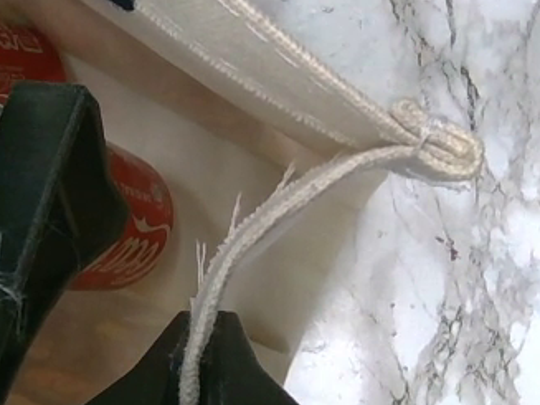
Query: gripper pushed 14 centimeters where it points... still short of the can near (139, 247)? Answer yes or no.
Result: no
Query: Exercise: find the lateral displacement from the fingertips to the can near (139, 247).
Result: left by 3.3 centimeters
